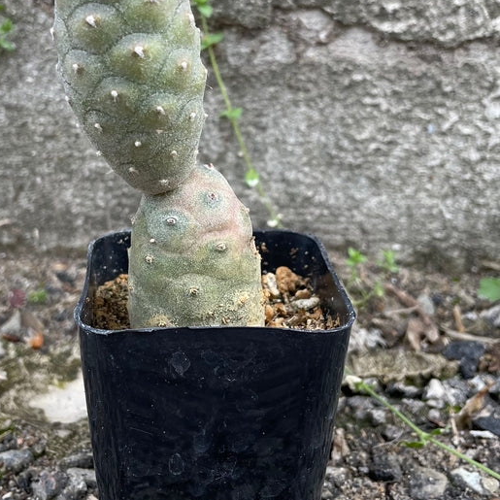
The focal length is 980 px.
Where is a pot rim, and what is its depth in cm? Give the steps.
Pixel: (212, 327)
Endpoints: (78, 302), (350, 298)
Apparent span = sqrt((350 - 78)**2 + (302 - 298)**2) = 272 px
Actual span ~ 6.6 cm
Depth = focal length * actual span / apparent span = 980 * 6.6 / 272 = 23.8 cm
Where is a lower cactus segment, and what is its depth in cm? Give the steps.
Pixel: (194, 257)
Endpoints: (192, 325), (198, 166)
Apparent span = sqrt((198 - 192)**2 + (325 - 166)**2) = 159 px
Actual span ~ 4.0 cm
Depth = focal length * actual span / apparent span = 980 * 4.0 / 159 = 24.7 cm
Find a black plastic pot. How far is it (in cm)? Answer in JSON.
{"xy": [213, 419], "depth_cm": 24.0}
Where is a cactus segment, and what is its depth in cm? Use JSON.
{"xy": [126, 20], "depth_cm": 21.8}
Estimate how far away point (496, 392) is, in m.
0.324
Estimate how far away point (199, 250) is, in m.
0.244
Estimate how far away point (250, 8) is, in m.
0.364
